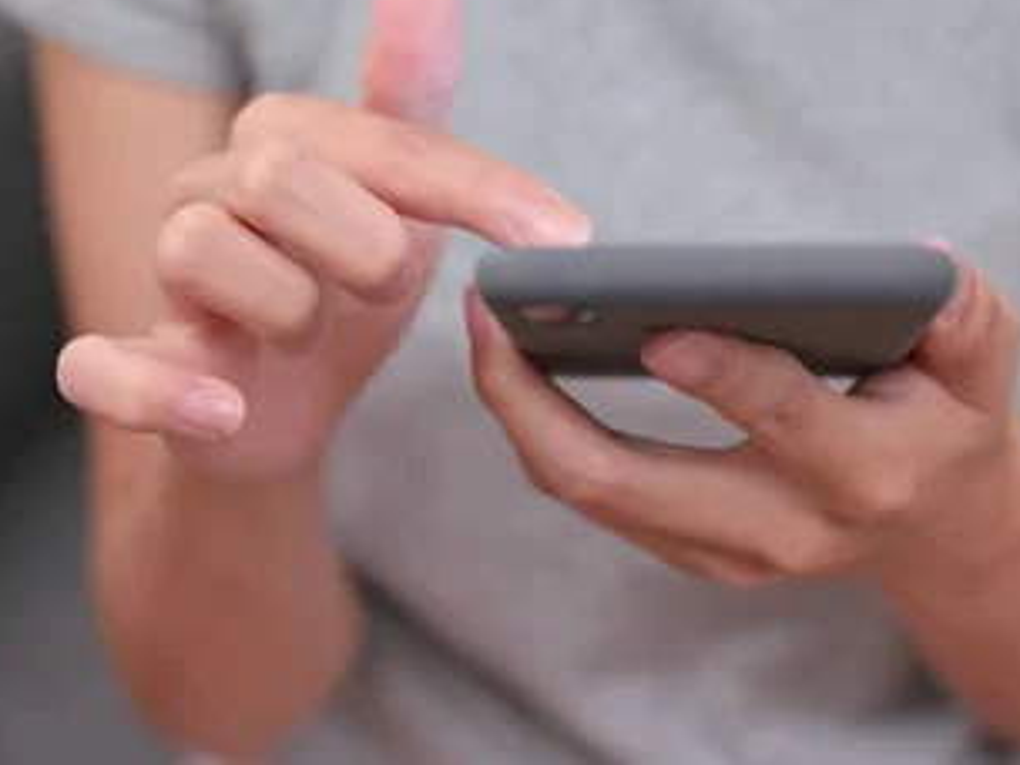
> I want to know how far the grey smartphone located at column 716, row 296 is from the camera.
Approx. 460mm
